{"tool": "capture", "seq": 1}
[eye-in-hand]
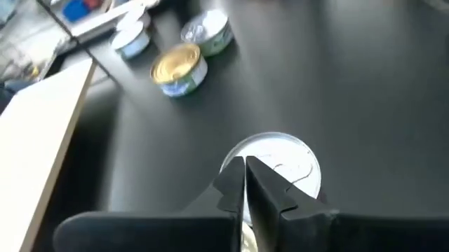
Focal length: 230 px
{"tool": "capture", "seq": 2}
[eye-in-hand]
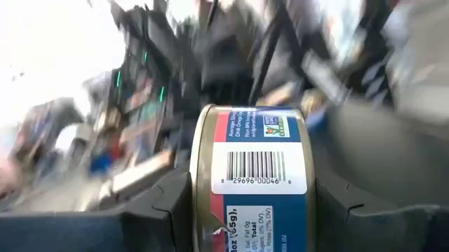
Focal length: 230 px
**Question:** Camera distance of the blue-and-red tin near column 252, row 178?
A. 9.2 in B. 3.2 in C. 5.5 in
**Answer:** B. 3.2 in

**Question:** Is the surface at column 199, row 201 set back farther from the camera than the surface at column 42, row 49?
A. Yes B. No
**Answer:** B. No

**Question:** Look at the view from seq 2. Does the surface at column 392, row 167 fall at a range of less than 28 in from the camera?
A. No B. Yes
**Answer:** B. Yes

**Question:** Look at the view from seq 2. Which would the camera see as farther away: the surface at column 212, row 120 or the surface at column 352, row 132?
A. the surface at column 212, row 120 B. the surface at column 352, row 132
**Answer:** B. the surface at column 352, row 132

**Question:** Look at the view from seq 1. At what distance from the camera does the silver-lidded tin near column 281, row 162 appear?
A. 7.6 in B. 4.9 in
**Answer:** A. 7.6 in

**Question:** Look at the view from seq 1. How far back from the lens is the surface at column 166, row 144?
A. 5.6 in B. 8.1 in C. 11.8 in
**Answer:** C. 11.8 in

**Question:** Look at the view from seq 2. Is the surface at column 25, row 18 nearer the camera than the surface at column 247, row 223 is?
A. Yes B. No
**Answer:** B. No

